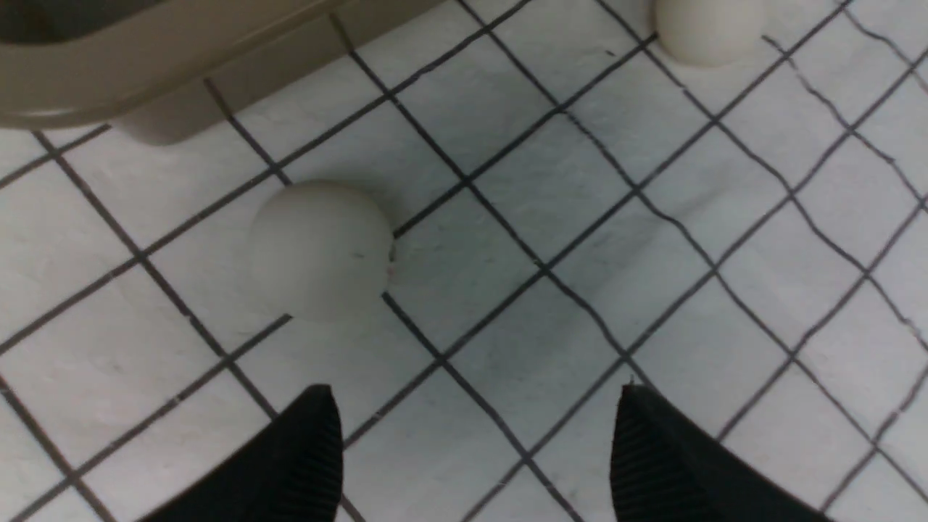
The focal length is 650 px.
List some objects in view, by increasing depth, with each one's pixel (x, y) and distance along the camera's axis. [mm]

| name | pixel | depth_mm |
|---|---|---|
| brown plastic container | [141, 67] | 115 |
| white ball | [320, 251] | 183 |
| white ball | [697, 32] | 242 |

